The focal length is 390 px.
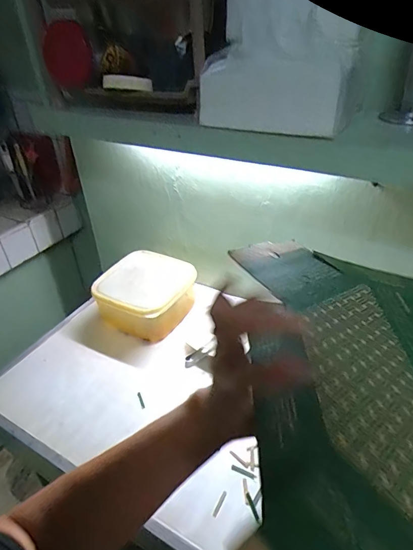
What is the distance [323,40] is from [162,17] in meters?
0.343

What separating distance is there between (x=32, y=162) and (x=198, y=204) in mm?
709

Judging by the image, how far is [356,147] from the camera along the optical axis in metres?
0.657

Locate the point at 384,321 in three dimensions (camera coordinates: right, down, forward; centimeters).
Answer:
(16.3, 4.2, 35.3)

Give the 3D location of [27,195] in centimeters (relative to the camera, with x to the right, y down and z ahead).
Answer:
(-63.8, -28.2, 136.9)

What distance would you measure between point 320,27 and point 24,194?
3.817ft

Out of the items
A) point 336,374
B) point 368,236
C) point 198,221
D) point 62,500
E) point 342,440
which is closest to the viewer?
point 342,440

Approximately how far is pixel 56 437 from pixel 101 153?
646 mm

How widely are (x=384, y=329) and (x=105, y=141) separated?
30.00 inches

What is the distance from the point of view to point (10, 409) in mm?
825

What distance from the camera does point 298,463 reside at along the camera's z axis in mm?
208

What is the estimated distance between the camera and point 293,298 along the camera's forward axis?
13.26 inches

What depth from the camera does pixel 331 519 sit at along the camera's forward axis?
0.179m

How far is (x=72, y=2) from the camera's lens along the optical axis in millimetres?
705

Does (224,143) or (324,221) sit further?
(324,221)

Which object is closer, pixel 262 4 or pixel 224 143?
pixel 262 4

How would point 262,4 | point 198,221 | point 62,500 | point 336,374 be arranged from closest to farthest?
1. point 336,374
2. point 62,500
3. point 262,4
4. point 198,221

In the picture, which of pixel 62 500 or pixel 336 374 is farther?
pixel 62 500

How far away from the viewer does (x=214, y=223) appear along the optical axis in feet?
3.159

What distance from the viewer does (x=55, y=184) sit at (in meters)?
1.453

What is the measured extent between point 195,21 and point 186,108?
11.9 cm

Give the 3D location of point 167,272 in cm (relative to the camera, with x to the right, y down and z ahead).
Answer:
(-10.1, -0.7, 100.6)

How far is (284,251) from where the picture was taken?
0.416 metres
